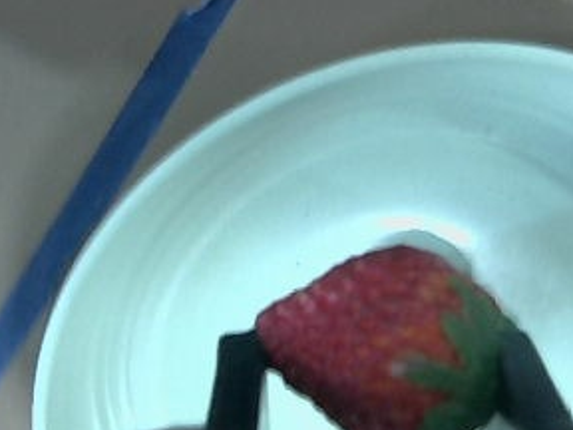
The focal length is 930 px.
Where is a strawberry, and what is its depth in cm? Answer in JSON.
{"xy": [386, 341], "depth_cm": 14.2}
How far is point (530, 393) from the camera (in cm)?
12.8
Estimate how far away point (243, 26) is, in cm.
21.6
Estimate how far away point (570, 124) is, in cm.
22.8
